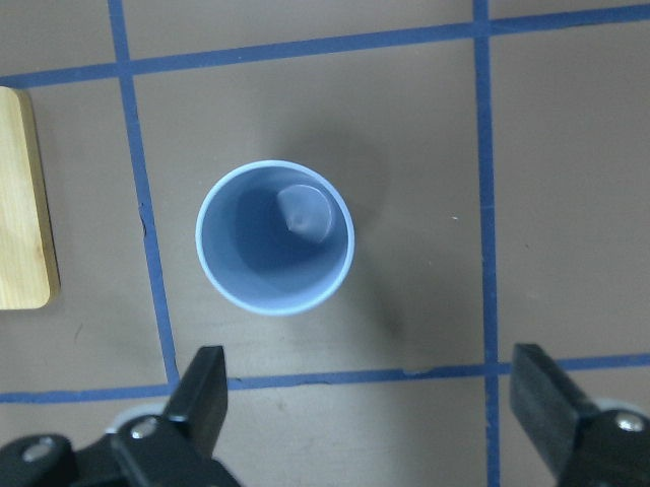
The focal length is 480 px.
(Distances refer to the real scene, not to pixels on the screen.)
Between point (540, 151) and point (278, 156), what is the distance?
0.578 feet

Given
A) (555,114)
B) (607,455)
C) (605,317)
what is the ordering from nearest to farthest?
(607,455), (555,114), (605,317)

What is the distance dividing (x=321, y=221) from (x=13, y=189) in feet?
0.713

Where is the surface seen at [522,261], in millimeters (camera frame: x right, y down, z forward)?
(132, 13, 331)

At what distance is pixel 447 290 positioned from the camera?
33.8 centimetres

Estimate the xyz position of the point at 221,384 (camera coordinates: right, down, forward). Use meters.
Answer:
(-0.033, 0.042, 0.140)

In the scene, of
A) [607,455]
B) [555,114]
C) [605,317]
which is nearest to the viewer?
[607,455]

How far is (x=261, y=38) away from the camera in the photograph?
31.3 centimetres

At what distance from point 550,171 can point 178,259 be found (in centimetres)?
26.7

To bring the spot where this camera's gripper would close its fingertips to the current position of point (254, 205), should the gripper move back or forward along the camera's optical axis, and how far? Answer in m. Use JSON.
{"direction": "forward", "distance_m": 0.153}

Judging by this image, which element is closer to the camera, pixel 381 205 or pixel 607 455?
pixel 607 455

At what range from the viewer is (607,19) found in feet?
0.978

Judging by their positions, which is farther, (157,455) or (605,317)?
(605,317)

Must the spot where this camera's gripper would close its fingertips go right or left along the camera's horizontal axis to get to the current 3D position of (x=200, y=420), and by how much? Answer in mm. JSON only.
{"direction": "left", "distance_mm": 45}

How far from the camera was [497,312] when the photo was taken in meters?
0.339

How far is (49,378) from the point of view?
1.213ft

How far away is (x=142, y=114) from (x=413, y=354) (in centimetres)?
25.7

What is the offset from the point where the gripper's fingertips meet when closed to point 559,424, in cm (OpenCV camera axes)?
(4.2, 0.5, -4.7)

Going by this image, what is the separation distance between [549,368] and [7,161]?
36.0cm

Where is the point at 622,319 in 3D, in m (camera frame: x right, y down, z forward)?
(0.204, 0.055, 0.334)

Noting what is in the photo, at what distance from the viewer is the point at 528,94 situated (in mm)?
310

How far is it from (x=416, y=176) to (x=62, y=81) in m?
0.252

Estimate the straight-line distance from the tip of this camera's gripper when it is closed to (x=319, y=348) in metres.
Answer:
0.198

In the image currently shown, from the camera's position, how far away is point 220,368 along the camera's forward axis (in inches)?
5.44

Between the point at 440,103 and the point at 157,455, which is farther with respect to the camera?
the point at 440,103

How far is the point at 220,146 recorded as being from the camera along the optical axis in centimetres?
32.8

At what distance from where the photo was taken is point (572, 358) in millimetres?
342
